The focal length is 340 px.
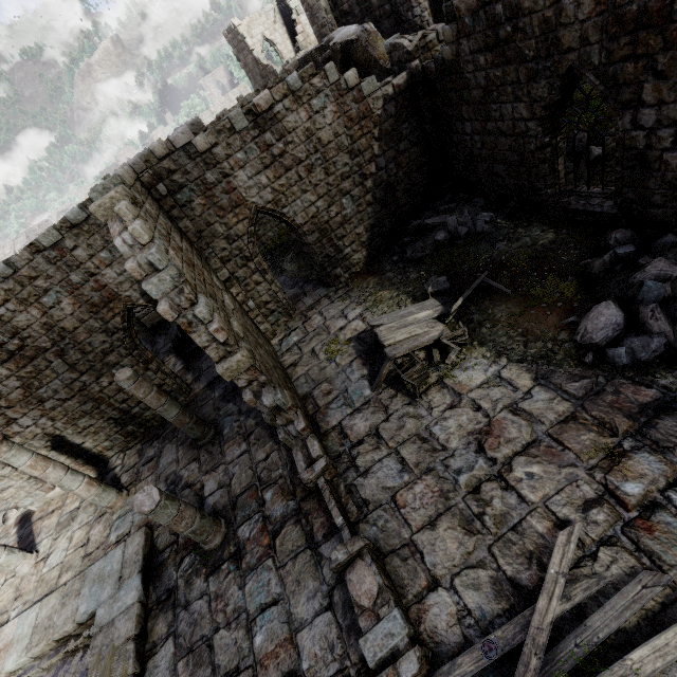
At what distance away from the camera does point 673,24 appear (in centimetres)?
539

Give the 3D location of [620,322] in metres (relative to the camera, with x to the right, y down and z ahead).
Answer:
(5.49, -0.32, 6.59)

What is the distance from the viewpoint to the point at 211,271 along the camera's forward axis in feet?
34.3

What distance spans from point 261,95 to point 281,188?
2.49 meters

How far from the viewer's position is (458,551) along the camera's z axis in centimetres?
567

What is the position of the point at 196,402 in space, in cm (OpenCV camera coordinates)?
(-540, 243, 1285)

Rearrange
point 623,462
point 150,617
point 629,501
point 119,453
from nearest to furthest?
point 629,501, point 623,462, point 150,617, point 119,453

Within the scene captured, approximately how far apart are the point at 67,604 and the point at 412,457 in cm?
944

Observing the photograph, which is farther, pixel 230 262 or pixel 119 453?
pixel 119 453

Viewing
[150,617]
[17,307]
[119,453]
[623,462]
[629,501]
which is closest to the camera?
[629,501]

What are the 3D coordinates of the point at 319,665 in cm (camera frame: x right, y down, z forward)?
(-30, 528, 546)

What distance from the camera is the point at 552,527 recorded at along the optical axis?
209 inches

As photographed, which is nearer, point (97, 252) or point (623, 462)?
point (623, 462)

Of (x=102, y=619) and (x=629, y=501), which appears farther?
(x=102, y=619)

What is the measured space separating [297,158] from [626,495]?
37.4 ft

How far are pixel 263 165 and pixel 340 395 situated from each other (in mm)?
7437

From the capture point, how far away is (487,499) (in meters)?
6.00

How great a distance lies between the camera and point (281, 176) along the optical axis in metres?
10.8

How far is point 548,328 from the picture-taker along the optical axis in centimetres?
774

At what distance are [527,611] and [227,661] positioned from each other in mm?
5277

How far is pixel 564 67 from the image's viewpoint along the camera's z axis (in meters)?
7.07

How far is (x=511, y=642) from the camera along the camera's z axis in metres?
4.57

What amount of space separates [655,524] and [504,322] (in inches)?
188
